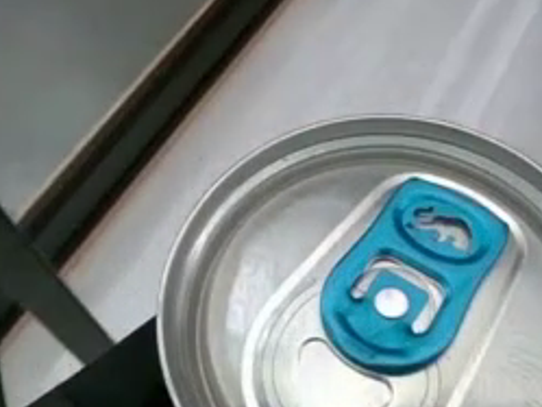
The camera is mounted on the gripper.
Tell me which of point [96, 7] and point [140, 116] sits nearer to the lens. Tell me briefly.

Point [140, 116] is in front.

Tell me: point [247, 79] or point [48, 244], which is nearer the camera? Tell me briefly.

Point [48, 244] sits closer.

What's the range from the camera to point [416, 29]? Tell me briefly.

Depth: 36.5 cm.

